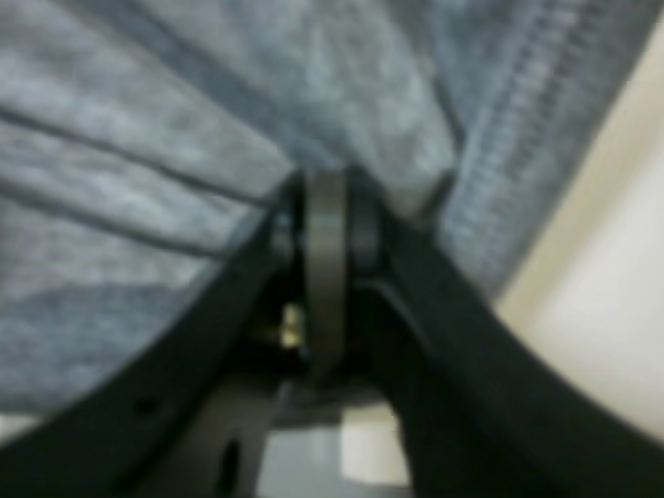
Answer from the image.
Which lies at the greater depth: the spot at column 641, row 103 or the spot at column 527, row 481?
Answer: spot at column 641, row 103
Tell me the distance from the viewpoint to the spot at column 614, row 204. (Unit: centimetres) Number only.
Answer: 12.6
What depth does the camera see the spot at column 227, row 309 at? (Unit: centimetres) Number only.
Answer: 7.6
Depth of the spot at column 658, row 285 from the viewer? (Unit: centimetres) Number only.
Answer: 13.1
